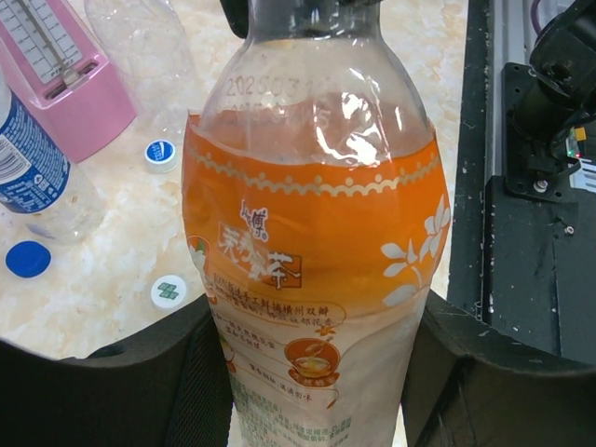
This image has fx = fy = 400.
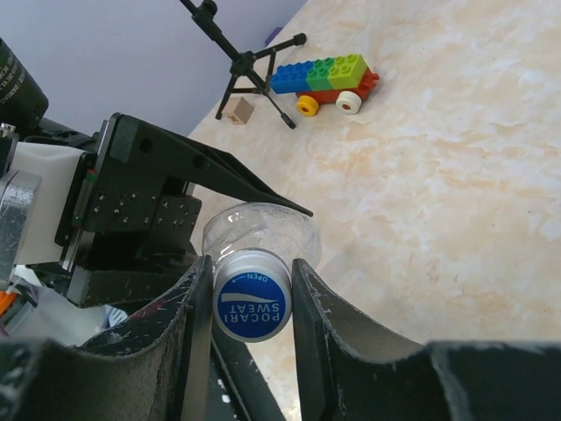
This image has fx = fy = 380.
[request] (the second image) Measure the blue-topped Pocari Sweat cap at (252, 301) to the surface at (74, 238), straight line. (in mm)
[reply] 113 mm
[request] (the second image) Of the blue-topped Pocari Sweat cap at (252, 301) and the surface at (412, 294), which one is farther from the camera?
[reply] the surface at (412, 294)
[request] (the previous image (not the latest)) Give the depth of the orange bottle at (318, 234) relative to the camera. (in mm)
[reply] 70 mm
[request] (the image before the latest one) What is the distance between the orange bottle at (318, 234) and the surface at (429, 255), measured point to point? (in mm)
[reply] 26 mm
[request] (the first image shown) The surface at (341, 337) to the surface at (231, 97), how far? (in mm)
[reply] 52 mm
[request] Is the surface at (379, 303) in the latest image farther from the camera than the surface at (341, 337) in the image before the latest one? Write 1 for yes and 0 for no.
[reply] 1
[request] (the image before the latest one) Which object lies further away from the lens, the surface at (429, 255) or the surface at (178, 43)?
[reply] the surface at (178, 43)
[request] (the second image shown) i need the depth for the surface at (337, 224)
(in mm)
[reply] 384 mm
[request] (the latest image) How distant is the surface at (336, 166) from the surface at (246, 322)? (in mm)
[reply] 313 mm
